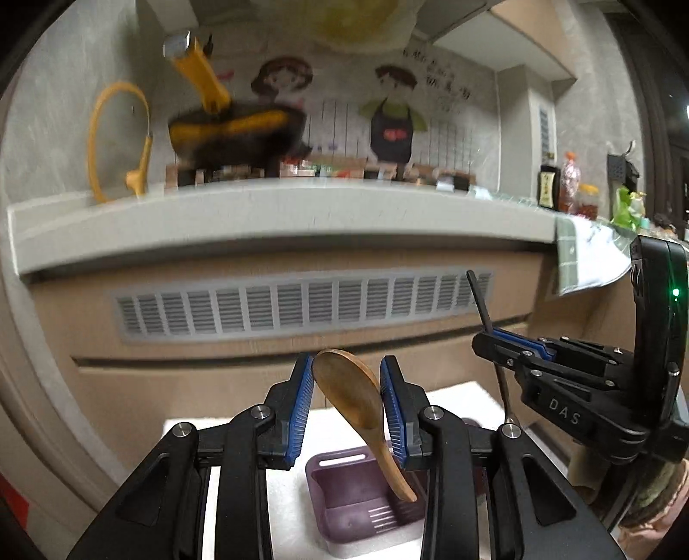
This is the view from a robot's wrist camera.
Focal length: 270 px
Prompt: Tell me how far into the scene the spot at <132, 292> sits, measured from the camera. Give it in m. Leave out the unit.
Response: 0.256

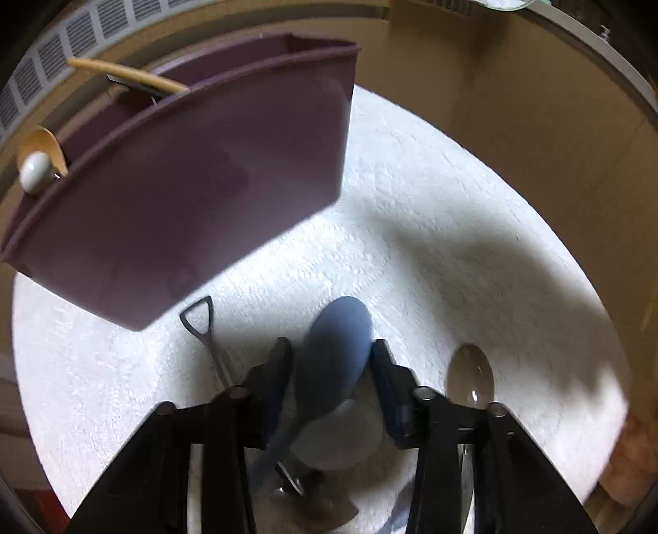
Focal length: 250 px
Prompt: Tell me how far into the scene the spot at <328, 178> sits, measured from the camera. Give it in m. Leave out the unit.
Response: 0.144

